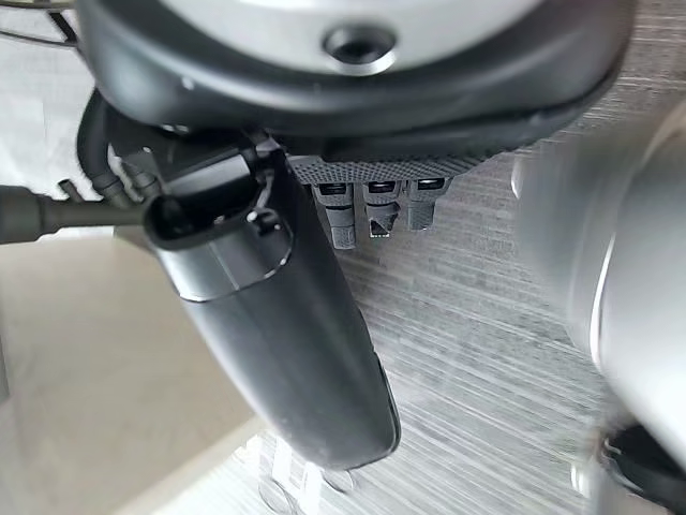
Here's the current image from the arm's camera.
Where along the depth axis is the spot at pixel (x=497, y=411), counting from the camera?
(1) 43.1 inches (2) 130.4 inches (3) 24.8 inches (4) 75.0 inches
3

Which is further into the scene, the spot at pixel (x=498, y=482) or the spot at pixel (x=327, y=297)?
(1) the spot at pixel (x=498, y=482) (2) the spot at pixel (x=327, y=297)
1

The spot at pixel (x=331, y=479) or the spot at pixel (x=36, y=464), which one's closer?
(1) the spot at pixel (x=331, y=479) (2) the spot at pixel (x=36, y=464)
2

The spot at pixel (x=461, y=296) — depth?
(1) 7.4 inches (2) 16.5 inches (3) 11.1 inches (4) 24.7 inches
4

